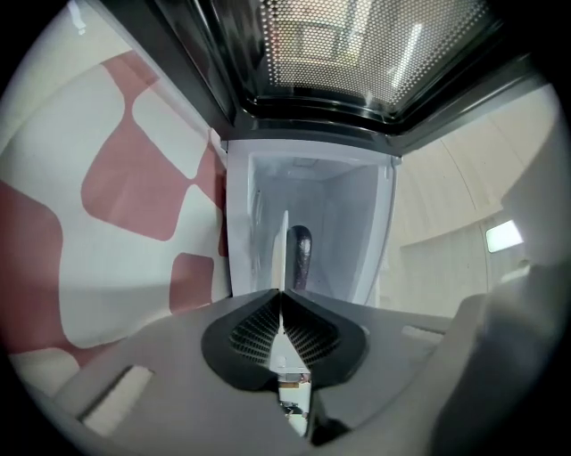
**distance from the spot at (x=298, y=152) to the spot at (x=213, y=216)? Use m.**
Approximately 0.14 m

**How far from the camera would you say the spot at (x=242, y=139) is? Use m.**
Approximately 0.14 m

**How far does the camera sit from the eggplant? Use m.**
Approximately 0.18 m

